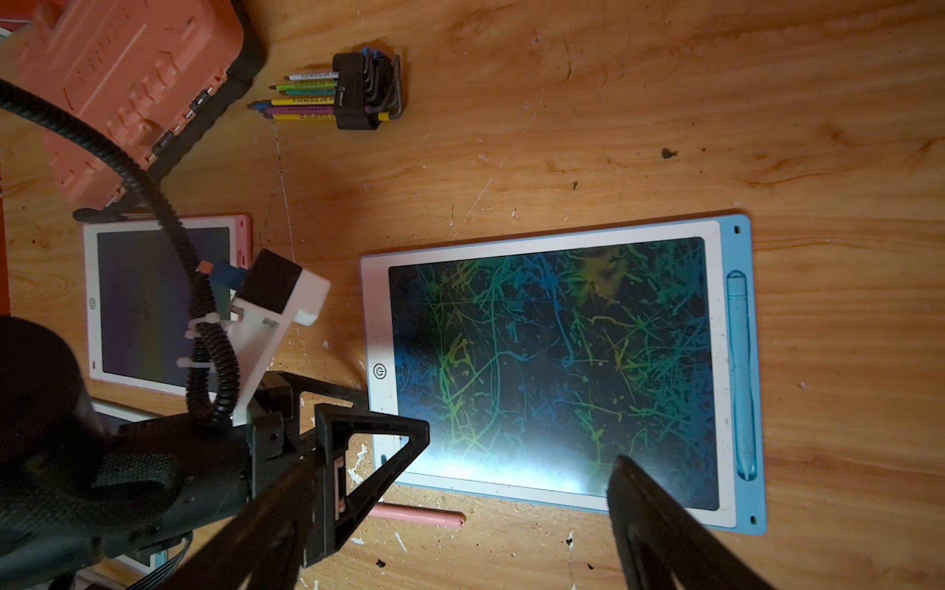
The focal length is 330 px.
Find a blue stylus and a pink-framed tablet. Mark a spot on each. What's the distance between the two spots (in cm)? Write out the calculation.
Blue stylus: pixel (741, 372), depth ≈ 20.7 cm
Pink-framed tablet: pixel (133, 316), depth ≈ 40.9 cm
Gap in the image plane ≈ 58.4 cm
Depth gap = 40.9 - 20.7 = 20.2 cm
Straight-line distance = √(gap in the image plane² + depth gap²) = √(58.4² + 20.2²) = 61.8 cm
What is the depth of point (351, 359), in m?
0.307
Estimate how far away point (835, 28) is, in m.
0.188
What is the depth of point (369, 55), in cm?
27.1
